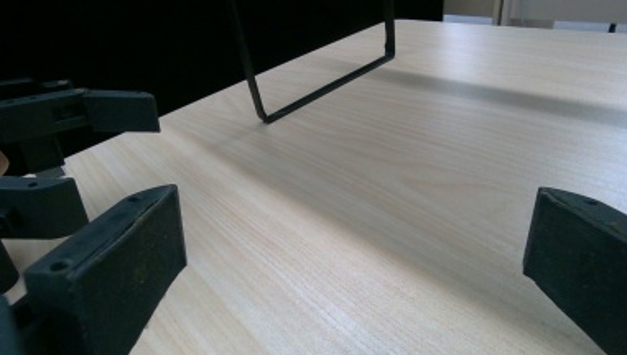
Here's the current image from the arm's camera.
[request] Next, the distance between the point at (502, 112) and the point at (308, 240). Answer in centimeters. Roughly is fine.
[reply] ~20 centimeters
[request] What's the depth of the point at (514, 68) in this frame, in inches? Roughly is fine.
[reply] ~14 inches
